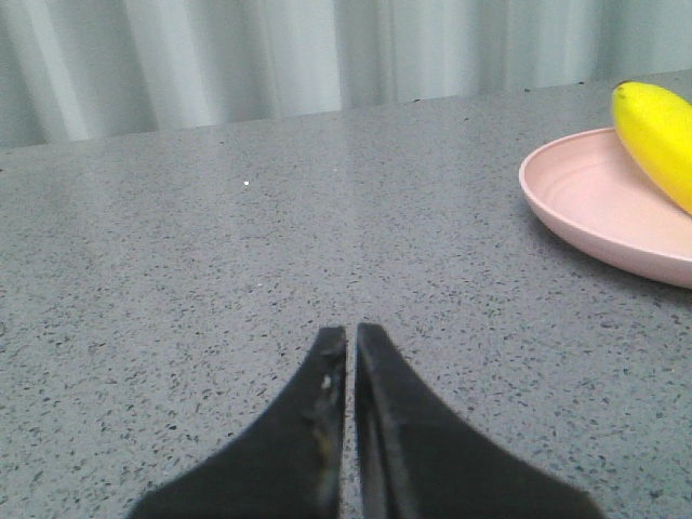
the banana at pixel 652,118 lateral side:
right
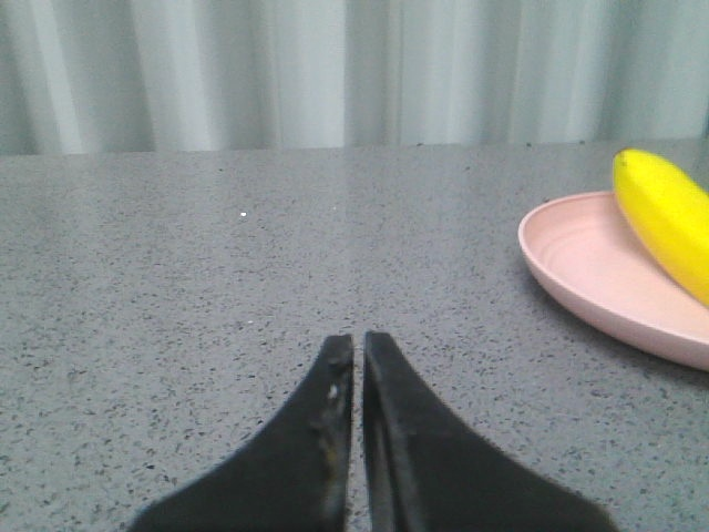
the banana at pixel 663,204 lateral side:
right
